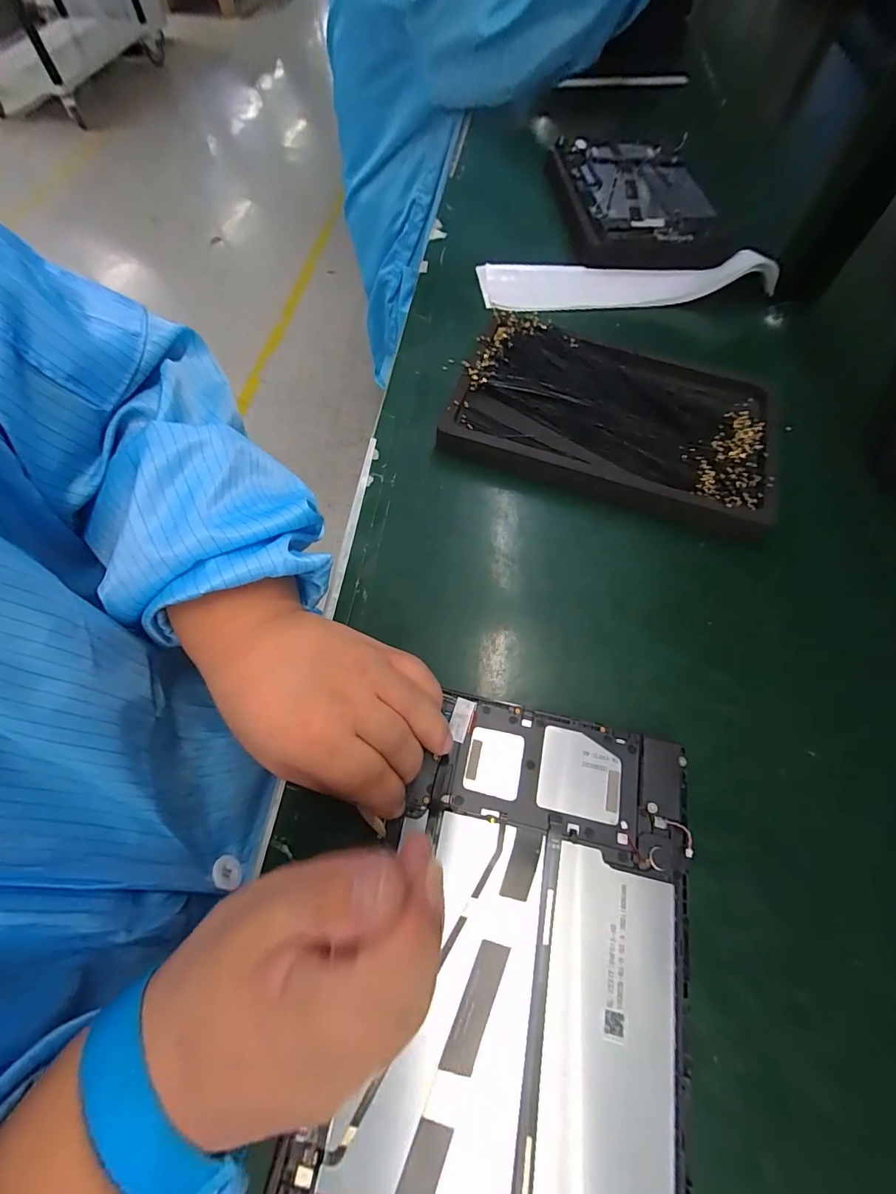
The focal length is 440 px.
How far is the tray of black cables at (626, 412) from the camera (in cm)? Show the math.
Edges: (458, 381), (776, 474)
Actual size: about 25.9 cm
Size in the image = sqrt((776 - 458)^2 + (474 - 381)^2) = 331 px
Depth = focal length * actual size / size in the image = 440 * 25.9 / 331 = 34.4 cm
